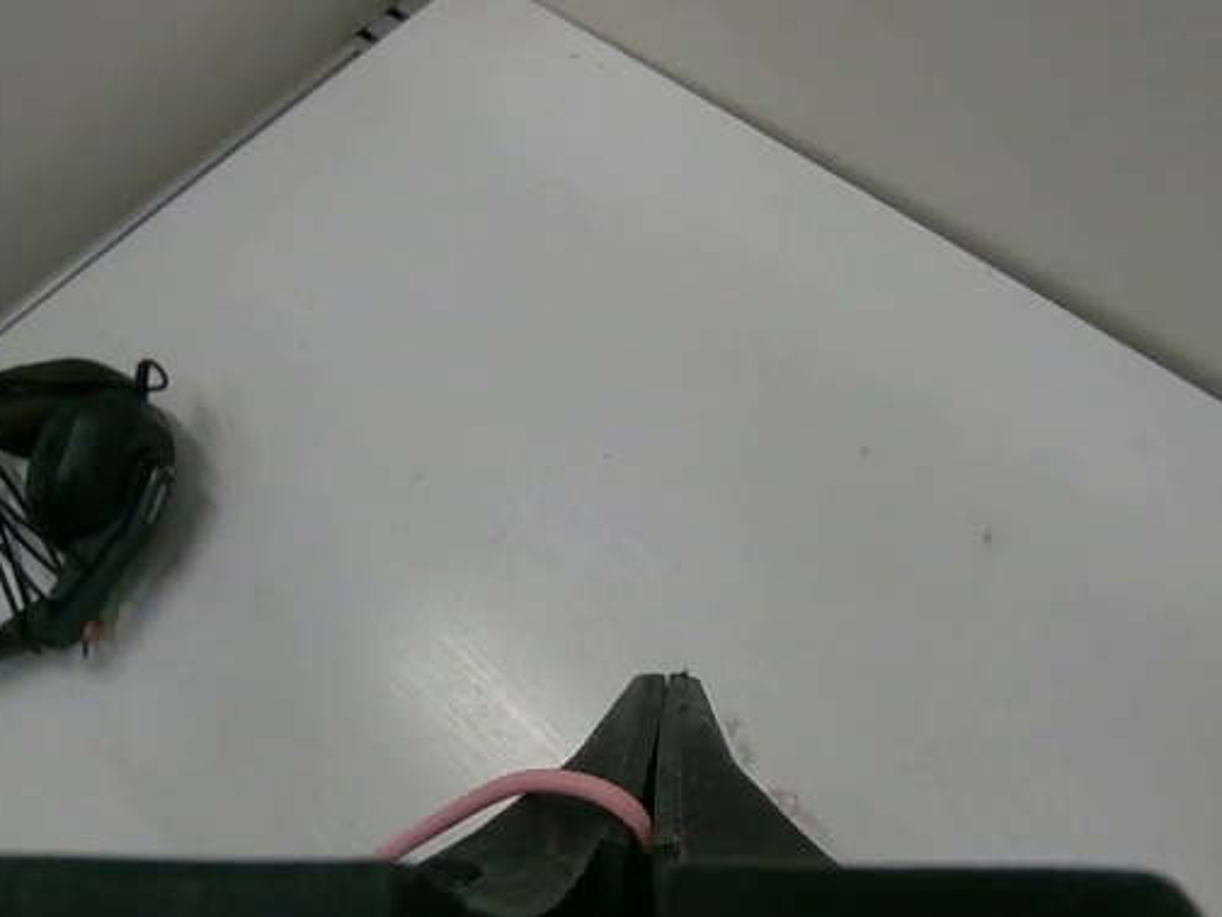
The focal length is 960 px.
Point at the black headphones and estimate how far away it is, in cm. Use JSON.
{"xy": [81, 418], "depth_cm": 49.5}
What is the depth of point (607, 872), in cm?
7.5
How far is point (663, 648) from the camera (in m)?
0.491
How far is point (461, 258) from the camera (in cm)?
60.5
